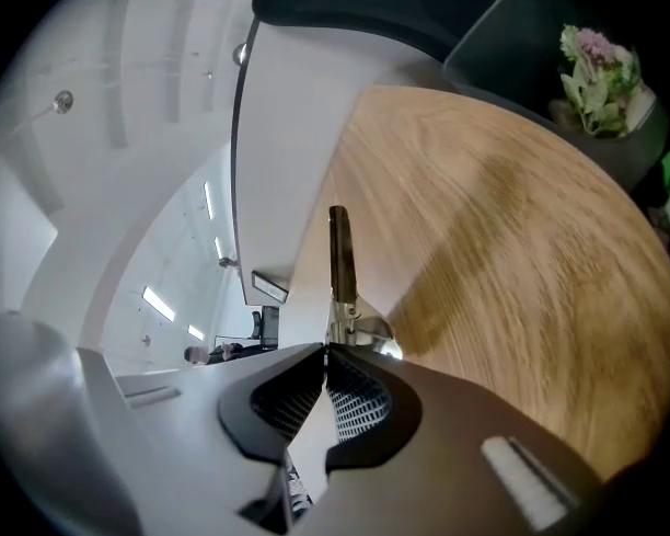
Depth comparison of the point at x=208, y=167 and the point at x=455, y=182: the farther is the point at x=208, y=167.
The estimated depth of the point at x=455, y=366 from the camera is 7.9cm.
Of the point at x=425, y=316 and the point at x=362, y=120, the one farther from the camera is the point at x=362, y=120.
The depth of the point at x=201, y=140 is 193.9cm.
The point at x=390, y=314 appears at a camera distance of 14.0cm.
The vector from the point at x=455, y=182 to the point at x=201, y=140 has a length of 372.7cm.
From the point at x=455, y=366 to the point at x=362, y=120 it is 34.6cm.
